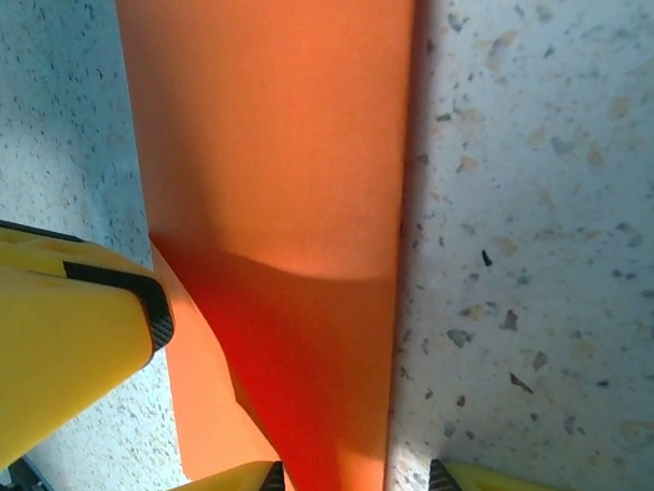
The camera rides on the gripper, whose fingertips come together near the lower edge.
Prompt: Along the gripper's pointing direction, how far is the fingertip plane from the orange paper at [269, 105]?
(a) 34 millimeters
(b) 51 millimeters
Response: (a) 34 millimeters

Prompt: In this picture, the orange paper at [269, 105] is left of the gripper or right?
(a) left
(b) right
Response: (a) left

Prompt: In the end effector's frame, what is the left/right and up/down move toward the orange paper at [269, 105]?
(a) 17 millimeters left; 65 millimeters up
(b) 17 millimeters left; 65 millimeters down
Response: (a) 17 millimeters left; 65 millimeters up

